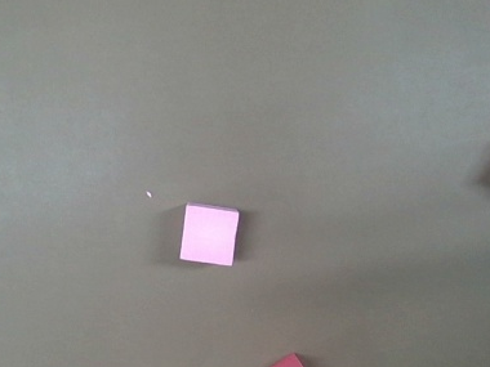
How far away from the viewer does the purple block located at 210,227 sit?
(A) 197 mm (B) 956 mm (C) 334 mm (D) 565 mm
D
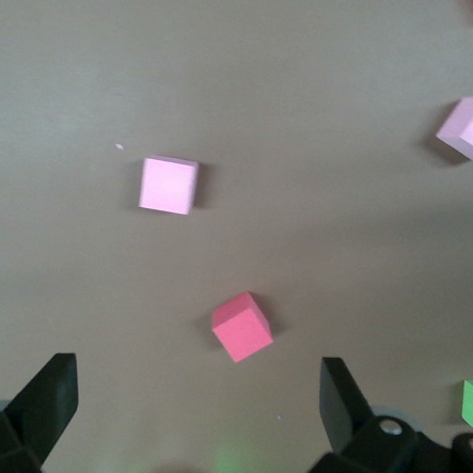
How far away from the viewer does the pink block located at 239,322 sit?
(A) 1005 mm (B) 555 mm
B
